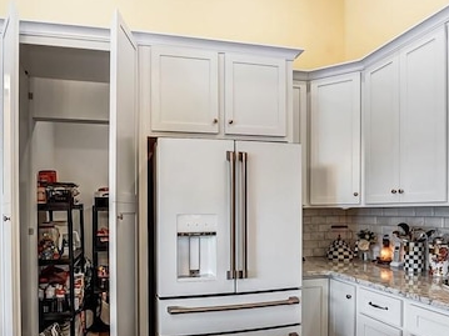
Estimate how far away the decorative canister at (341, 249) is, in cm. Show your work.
Opposite edges: (326, 253), (353, 253)
True size: about 22.4 cm
Apparent size = 353 - 326 = 27 px
Focal length: about 370 px
Distance = focal length * true size / apparent size = 370 * 22.4 / 27 = 307.0 cm
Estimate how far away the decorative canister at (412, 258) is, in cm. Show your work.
Opposite edges: (413, 241), (413, 274)
True size: about 22.8 cm
Apparent size = 274 - 241 = 33 px
Distance = focal length * true size / apparent size = 370 * 22.8 / 33 = 255.6 cm
